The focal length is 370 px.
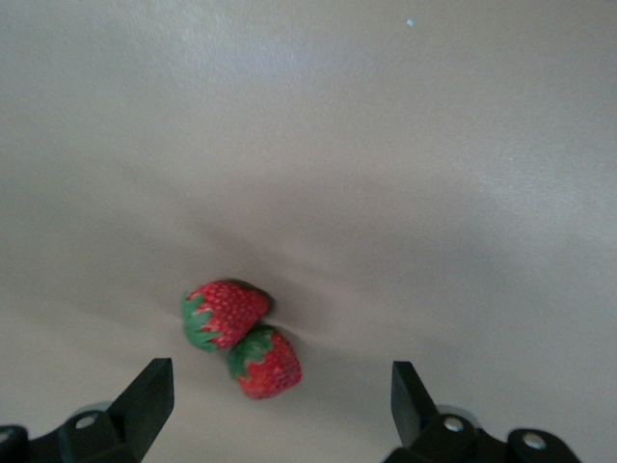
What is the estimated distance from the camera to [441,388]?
19.7 cm

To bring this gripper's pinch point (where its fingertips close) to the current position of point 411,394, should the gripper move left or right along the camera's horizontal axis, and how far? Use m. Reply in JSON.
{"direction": "right", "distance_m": 0.043}

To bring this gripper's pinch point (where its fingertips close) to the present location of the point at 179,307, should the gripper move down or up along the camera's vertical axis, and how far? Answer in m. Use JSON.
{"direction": "up", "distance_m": 0.023}

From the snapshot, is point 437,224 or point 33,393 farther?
point 33,393

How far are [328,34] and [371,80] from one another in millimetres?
25

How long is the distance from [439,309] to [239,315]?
3.81 inches

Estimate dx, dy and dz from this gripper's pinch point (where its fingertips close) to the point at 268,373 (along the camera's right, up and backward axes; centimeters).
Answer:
(-0.9, -0.4, -0.6)

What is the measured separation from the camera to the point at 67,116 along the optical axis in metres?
0.161

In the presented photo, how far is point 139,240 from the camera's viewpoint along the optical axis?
0.177 meters

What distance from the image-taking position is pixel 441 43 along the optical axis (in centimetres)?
15.1

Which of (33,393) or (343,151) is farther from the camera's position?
(33,393)

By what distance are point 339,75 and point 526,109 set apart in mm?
81

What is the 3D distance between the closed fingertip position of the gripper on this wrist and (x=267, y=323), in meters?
0.030

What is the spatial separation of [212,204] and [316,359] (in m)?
0.094

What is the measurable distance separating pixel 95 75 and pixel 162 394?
0.437 feet

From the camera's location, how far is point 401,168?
0.543 ft

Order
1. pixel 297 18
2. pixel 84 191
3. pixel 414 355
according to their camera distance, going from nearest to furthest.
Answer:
1. pixel 297 18
2. pixel 84 191
3. pixel 414 355

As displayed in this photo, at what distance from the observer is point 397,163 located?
6.49 inches

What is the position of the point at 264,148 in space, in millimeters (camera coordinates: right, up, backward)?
(-20, 37, -164)

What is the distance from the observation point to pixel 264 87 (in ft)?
0.514

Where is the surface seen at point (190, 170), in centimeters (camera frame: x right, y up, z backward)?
(-5.4, 2.8, -16.7)

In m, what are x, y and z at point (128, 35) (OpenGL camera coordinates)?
(-0.075, 0.081, -0.152)

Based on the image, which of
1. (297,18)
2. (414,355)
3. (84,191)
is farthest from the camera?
(414,355)

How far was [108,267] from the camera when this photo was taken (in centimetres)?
18.0

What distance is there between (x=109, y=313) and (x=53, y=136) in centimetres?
8.8

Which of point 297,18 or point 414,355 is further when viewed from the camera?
point 414,355

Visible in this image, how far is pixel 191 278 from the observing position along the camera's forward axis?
182 mm
